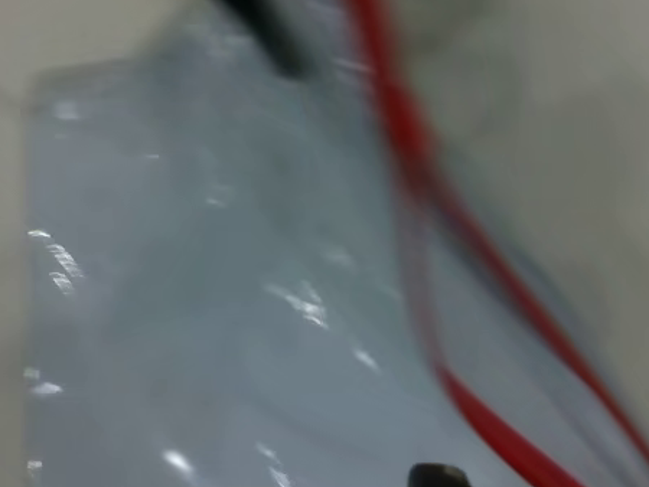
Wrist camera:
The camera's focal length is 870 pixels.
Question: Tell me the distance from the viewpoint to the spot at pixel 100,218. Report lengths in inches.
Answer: 12.2

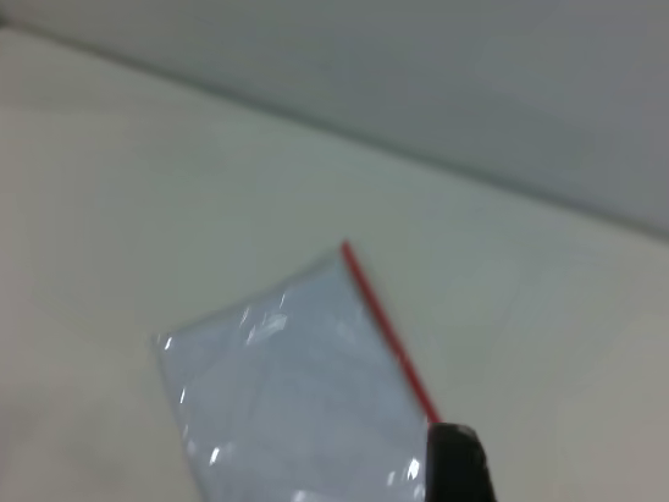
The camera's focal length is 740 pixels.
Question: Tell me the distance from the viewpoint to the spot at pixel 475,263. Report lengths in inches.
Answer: 30.1

